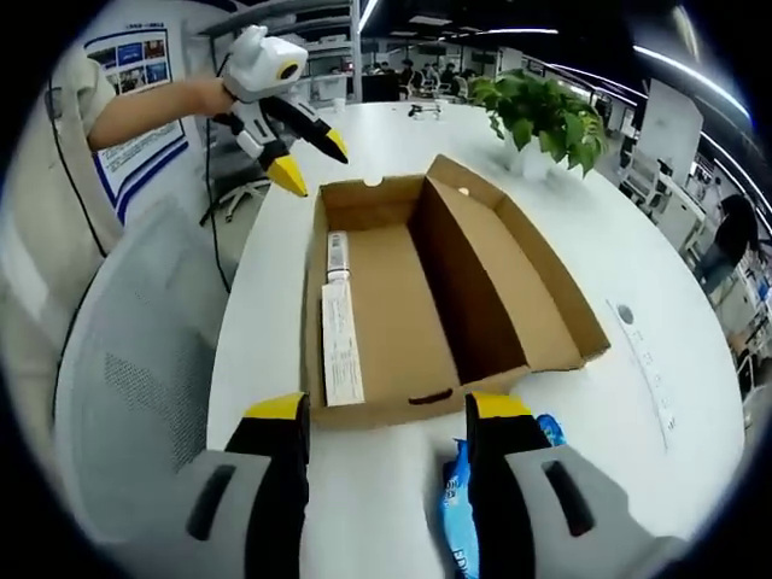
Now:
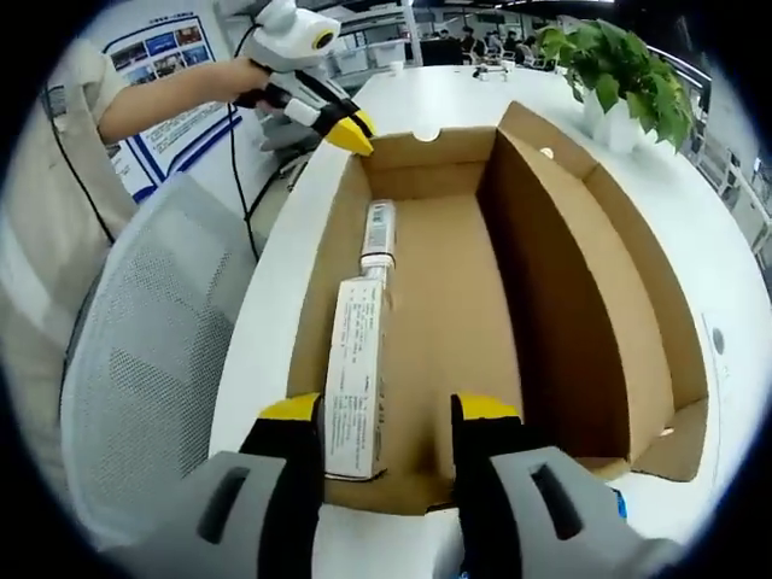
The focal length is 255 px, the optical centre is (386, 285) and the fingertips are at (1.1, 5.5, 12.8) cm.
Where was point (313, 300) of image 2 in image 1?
[307, 296]
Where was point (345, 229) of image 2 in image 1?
[319, 252]
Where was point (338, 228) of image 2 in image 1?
[317, 250]
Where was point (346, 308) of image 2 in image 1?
[329, 300]
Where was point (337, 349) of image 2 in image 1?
[327, 326]
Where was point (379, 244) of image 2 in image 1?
[339, 262]
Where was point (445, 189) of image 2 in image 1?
[384, 222]
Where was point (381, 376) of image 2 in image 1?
[357, 342]
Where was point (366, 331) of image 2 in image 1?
[344, 314]
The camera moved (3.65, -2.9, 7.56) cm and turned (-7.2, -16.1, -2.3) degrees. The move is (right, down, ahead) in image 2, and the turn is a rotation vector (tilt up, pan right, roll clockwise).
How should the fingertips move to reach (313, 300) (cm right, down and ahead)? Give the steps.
Match in image 1: (307, 296)
Lens distortion: small
Without the rotation = (307, 296) rotated by (7.2, 16.1, 2.3) degrees = (381, 262)
Shift in x = 381 − 313 = 68 px
Pixels from centre = 381 − 386 = -5 px
Depth = (focal length × move right − pixels from centre × move ahead) / shift = (255 × 3.65 − (-5) × 7.56) / 68 = (930.75 − (-37.8)) / 68 = 968.55 / 68 = 14.2 cm
Right of the camera ≈ -4.3 cm
Down from the camera ≈ 0.9 cm
From the fingertips = (right, down, depth) − fingertips = (-4.3, 0.9, 14.2) − (1.1, 5.5, 12.8) = (-5.4, -4.6, 1.4) cm
Would closing now pinch that exact spot? no
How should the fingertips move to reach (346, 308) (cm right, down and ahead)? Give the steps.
Match in image 1: (329, 300)
Lens distortion: small
Without the rotation = (329, 300) rotated by (7.2, 16.1, 2.3) degrees = (402, 267)
Shift in x = 402 − 346 = 56 px
Pixels from centre = 402 − 386 = 16 px
Depth = (focal length × move right − pixels from centre × move ahead) / shift = (255 × 3.65 − 16 × 7.56) / 56 = (930.75 − 120.96) / 56 = 809.79 / 56 = 14.5 cm
Right of the camera = (x − centre x) × depth / focal length = (346 − 386) × 14.5 / 255 = -2.3 cm
Down from the camera = (y − centre y) × depth / focal length = (308 − 285) × 14.5 / 255 = 1.3 cm
From the fingertips = (right, down, depth) − fingertips = (-2.3, 1.3, 14.5) − (1.1, 5.5, 12.8) = (-3.4, -4.2, 1.7) cm
Would closing now pinch that exact spot? no
